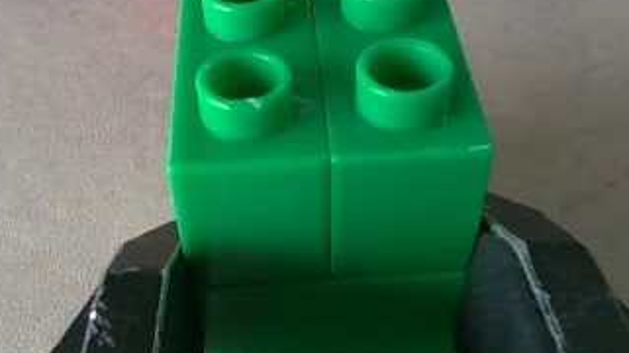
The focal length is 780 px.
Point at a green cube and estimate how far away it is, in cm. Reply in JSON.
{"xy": [245, 165], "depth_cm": 7.7}
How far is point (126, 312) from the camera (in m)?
0.078
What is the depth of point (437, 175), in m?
0.077
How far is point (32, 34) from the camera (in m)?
0.155
